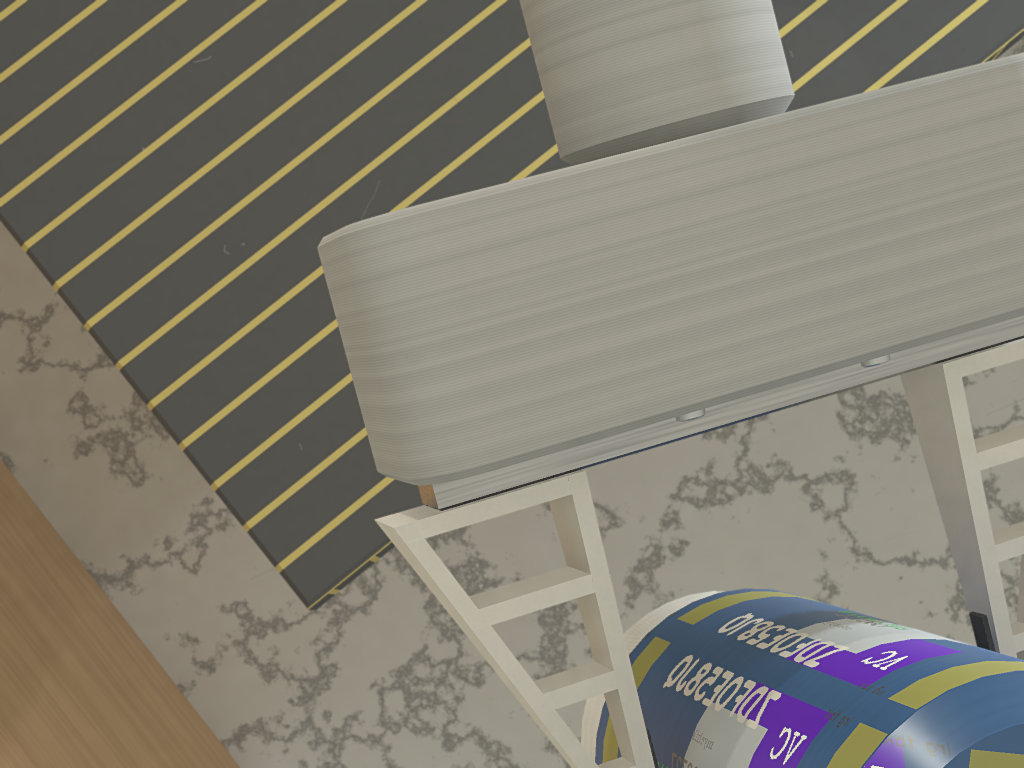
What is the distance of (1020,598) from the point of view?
0.328 m

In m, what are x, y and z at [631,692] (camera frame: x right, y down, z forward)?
(0.020, 0.052, 0.300)

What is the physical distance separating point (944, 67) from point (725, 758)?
39.8 centimetres

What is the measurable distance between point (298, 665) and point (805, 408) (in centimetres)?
44.8

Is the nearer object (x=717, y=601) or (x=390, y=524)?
(x=390, y=524)

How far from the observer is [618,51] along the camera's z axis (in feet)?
0.943

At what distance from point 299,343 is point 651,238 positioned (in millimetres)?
351

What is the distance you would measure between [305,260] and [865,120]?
0.356m

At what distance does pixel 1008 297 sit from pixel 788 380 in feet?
0.136

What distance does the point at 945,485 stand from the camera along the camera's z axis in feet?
1.056

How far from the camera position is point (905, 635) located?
0.964 ft

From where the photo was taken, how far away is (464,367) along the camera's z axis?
0.273m

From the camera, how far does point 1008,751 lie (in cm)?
25.1

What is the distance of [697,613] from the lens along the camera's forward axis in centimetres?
34.7

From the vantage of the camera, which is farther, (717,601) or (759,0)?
(717,601)

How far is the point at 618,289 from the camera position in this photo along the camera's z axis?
0.279 metres

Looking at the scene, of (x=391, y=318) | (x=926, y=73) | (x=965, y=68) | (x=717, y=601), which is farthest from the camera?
(x=926, y=73)

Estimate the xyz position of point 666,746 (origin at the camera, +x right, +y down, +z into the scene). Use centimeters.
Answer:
(2.7, 6.4, 31.5)

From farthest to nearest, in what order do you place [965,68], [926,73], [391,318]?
1. [926,73]
2. [965,68]
3. [391,318]

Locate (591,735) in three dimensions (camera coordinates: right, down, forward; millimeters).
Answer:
(16, 72, 363)

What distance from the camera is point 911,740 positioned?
252 millimetres

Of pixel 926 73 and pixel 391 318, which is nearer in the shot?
pixel 391 318
